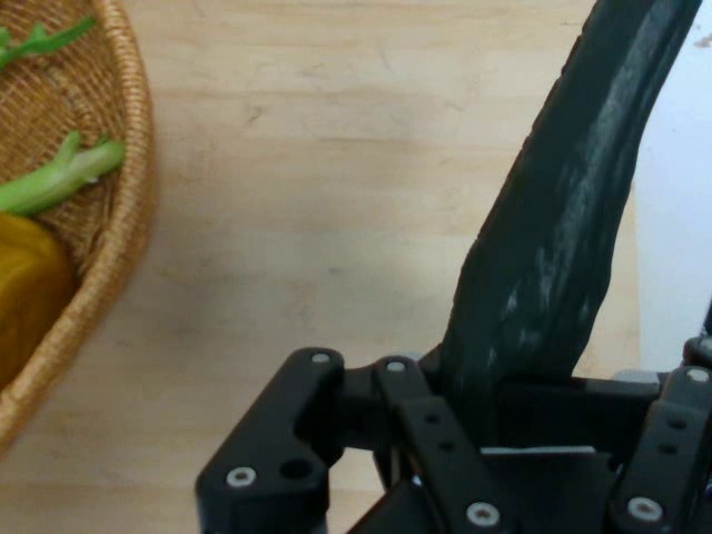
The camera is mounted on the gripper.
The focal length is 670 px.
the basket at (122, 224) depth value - 26.5 cm
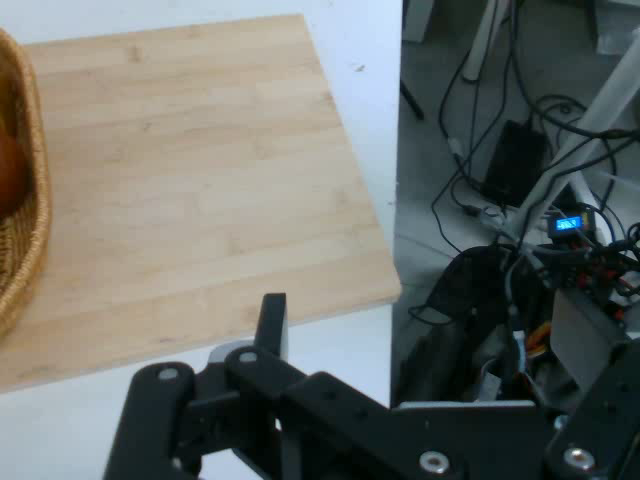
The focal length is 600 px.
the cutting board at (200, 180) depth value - 56.9 cm
